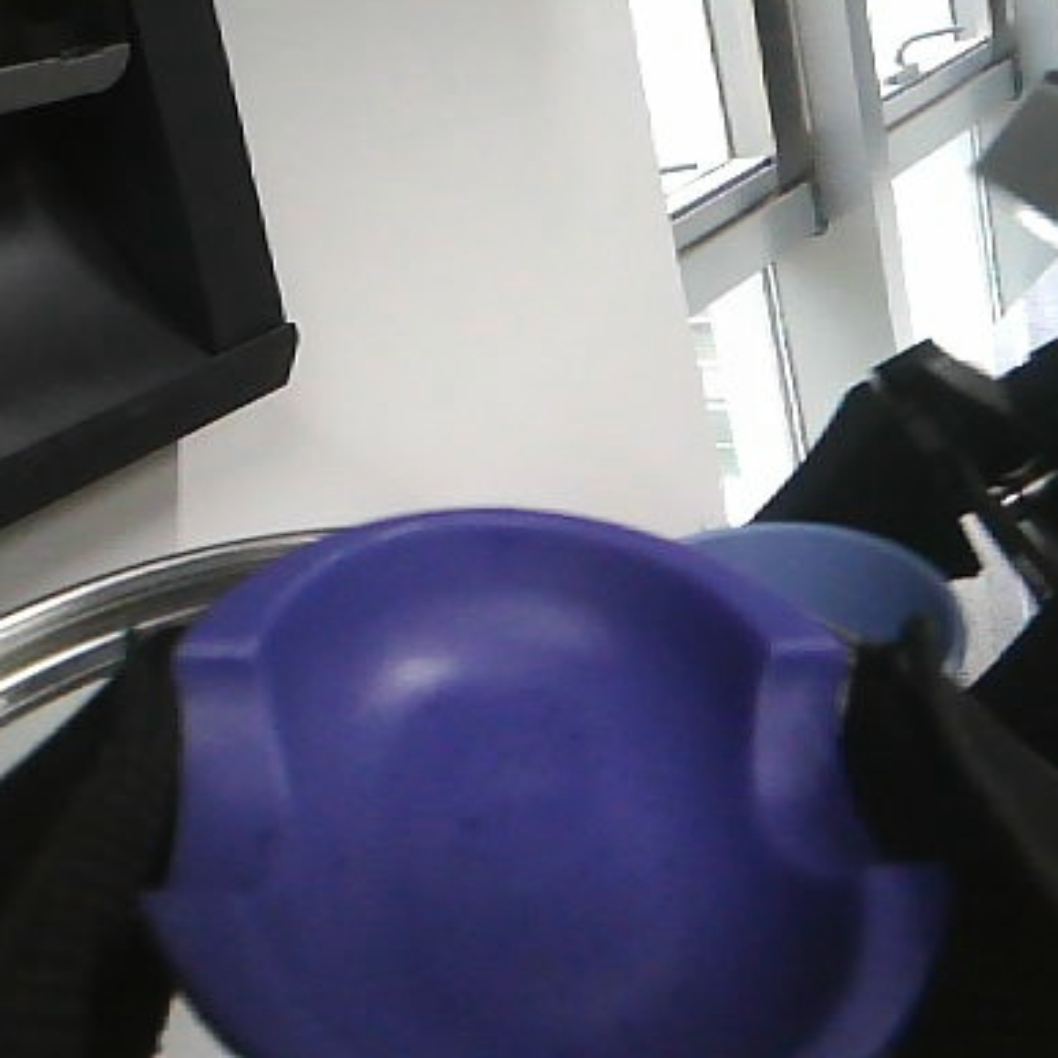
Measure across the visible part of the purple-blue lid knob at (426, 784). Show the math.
True span ≈ 5.2 cm
Opposite edges: (184, 784), (846, 784)
Apparent span = 846 - 184 = 662 px
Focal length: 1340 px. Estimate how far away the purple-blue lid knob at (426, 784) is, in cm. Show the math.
Distance = focal length * true span / apparent span = 1340 * 5.2 / 662 = 10.5 cm
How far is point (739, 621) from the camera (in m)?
0.116
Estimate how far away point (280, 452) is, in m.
0.554
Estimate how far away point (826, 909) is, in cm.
10.1
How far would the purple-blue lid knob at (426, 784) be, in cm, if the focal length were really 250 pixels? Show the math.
Distance = focal length * true span / apparent span = 250 * 5.2 / 662 = 2.0 cm
